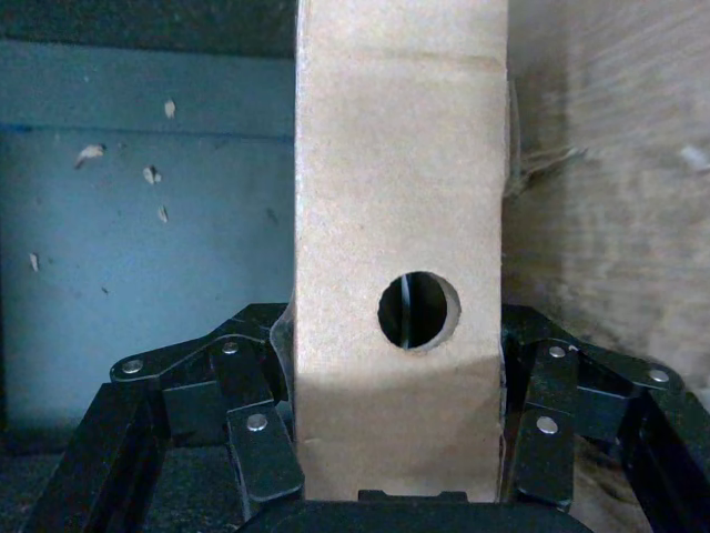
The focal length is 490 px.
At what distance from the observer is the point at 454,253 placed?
0.12 meters

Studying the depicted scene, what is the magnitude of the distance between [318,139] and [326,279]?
0.03 metres

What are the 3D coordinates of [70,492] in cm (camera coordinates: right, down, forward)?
(-4.5, 3.5, 7.5)

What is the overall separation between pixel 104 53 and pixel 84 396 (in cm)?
19.2

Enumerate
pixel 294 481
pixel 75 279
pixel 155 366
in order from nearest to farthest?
1. pixel 294 481
2. pixel 155 366
3. pixel 75 279

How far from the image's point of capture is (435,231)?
116mm

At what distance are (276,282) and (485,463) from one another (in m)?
0.20

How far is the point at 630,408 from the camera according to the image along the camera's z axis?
0.10 metres

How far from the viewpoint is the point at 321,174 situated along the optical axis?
0.11m

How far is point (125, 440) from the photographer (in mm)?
86

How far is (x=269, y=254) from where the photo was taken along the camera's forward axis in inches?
11.47

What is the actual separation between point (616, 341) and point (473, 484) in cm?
5.2

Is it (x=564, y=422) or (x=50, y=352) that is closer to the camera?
(x=564, y=422)

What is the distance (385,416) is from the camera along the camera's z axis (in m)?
0.12

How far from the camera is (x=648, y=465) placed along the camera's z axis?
0.320ft

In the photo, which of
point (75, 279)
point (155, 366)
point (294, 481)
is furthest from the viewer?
point (75, 279)

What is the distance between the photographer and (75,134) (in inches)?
10.49

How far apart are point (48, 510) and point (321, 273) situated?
2.60 inches

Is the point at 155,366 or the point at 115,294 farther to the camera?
the point at 115,294

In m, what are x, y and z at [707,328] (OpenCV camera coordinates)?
(0.075, 0.013, 0.101)

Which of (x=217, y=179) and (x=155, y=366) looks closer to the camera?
(x=155, y=366)

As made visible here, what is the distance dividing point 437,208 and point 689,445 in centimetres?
6.9

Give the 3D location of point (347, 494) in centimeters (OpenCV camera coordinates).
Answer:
(-0.2, 5.4, 11.5)
